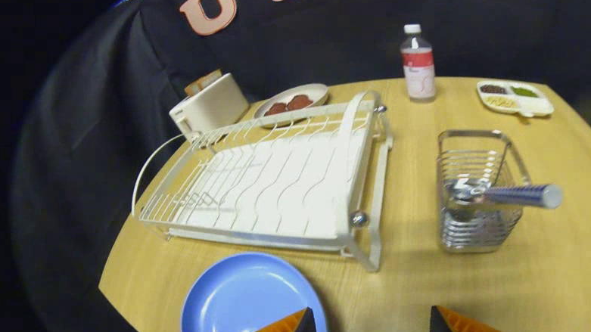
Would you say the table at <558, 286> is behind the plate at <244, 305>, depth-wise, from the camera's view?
no
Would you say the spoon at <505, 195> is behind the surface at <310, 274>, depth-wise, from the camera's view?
no
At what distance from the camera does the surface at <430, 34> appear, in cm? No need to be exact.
48 centimetres
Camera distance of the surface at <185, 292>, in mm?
313 millimetres
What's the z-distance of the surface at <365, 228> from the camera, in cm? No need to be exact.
27 centimetres
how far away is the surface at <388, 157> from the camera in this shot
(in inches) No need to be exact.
13 inches
